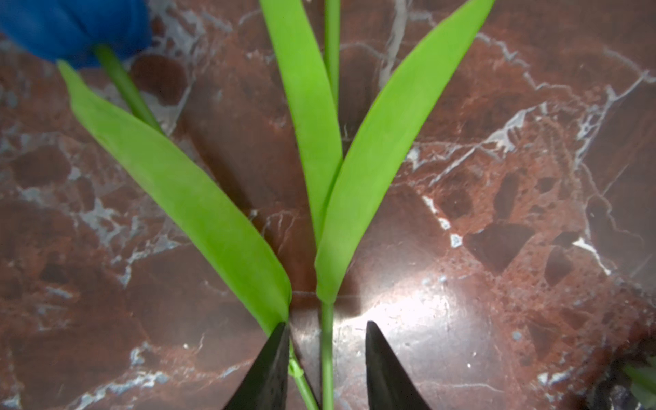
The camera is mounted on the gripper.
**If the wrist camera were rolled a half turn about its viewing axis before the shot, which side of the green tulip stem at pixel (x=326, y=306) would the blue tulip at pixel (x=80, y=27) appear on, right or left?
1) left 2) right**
2) right

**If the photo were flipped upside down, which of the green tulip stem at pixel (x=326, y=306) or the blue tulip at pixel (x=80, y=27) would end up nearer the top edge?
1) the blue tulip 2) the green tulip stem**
2) the green tulip stem

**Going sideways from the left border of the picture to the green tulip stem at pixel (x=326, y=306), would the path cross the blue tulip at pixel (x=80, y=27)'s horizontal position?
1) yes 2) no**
1) yes

